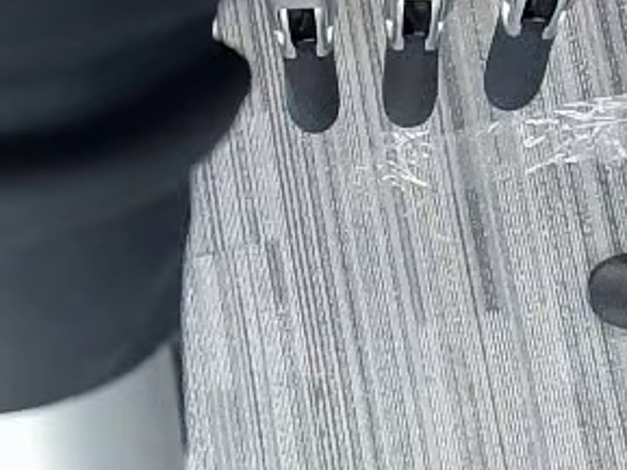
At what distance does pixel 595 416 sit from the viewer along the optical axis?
1.798 feet

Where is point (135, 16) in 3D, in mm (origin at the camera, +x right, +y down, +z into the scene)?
(-12, -15, 45)

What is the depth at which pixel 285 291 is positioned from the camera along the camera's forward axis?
0.663m

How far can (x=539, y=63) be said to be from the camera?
160 mm

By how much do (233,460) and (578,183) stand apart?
17.02 inches

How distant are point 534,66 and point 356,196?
47.9 cm

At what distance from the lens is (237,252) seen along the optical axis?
689 millimetres

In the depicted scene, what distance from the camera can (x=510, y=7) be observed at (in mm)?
142

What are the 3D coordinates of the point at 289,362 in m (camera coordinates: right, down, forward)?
(-0.025, 0.129, 0.657)

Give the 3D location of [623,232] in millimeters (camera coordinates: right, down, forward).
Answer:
(262, -2, 549)

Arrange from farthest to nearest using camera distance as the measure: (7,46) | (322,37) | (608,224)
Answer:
(608,224) > (322,37) > (7,46)

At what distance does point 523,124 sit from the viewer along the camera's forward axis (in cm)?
58.7

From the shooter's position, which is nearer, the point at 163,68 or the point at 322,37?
the point at 163,68

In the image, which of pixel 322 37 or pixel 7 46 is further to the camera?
pixel 322 37

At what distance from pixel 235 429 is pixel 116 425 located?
0.649m

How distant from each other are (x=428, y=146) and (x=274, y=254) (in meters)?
0.188

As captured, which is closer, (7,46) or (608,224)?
(7,46)

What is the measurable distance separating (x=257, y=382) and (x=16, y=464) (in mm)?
634

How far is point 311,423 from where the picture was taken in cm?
64.4

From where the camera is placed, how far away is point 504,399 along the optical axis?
577mm

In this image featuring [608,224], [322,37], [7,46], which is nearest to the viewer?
[7,46]

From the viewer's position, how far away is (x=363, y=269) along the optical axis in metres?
0.633
